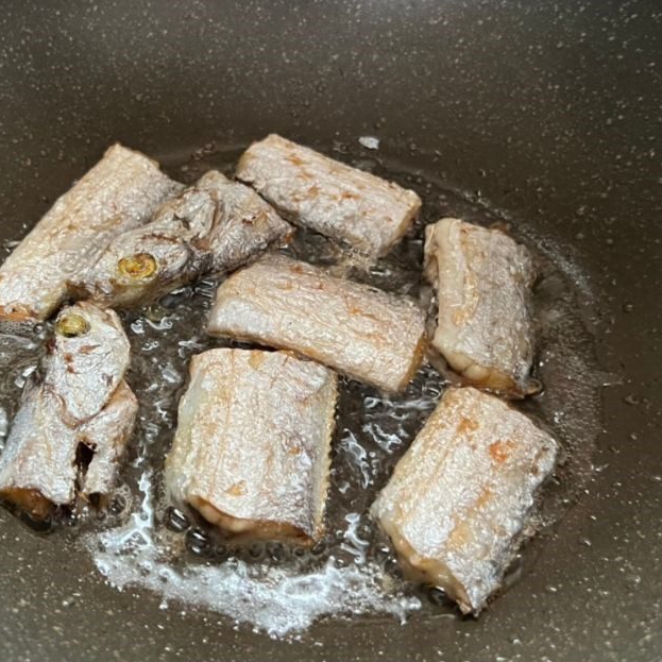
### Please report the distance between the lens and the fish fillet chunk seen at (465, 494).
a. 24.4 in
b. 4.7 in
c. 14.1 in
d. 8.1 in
c

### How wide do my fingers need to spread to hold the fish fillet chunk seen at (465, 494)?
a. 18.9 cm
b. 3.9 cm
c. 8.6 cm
b

